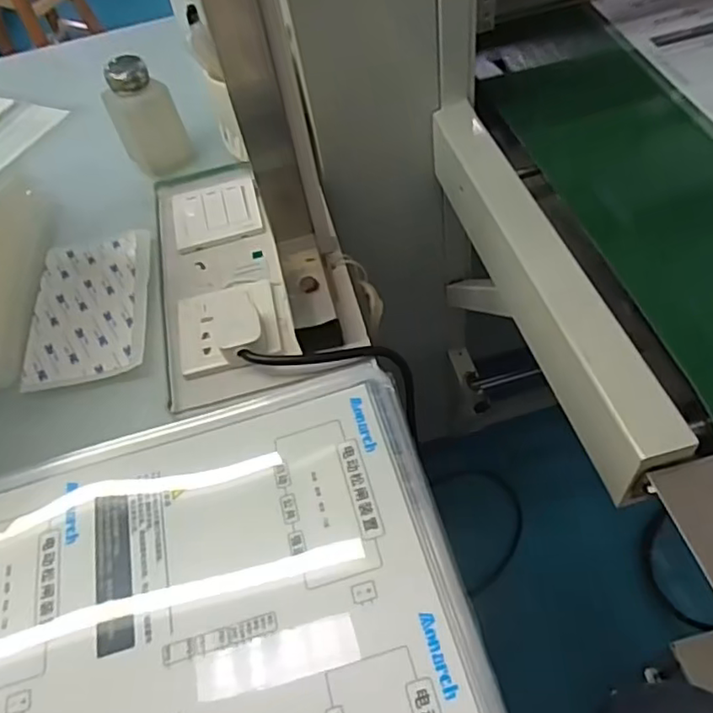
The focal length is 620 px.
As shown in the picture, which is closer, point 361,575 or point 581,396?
point 361,575

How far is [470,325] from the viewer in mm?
960

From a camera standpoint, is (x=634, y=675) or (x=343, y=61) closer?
(x=634, y=675)

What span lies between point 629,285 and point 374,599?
0.32 metres

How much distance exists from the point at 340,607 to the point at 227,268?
1.190ft

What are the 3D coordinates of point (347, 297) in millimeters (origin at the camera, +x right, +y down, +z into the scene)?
(-8, -52, 552)

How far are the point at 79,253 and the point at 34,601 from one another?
370mm

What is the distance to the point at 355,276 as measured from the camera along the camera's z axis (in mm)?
593

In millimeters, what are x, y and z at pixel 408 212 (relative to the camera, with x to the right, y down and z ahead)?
(76, -211, 909)

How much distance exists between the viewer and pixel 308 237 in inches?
21.76

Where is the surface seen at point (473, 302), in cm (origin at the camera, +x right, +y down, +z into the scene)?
(13.5, -6.3, 71.4)

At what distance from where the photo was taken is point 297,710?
291 millimetres

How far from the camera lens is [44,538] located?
36.1 centimetres

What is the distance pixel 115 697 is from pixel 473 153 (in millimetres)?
503

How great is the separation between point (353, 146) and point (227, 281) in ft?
1.26

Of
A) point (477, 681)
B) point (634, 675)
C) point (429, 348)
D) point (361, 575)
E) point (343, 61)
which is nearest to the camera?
point (477, 681)

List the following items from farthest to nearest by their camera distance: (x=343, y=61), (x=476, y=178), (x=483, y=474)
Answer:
1. (x=483, y=474)
2. (x=343, y=61)
3. (x=476, y=178)

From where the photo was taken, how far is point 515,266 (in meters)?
0.51

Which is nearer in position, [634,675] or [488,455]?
[634,675]

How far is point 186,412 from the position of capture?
491 mm

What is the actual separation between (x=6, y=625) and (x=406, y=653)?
0.711ft

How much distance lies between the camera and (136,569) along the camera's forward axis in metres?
0.34

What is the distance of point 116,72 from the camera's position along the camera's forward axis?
1.958ft
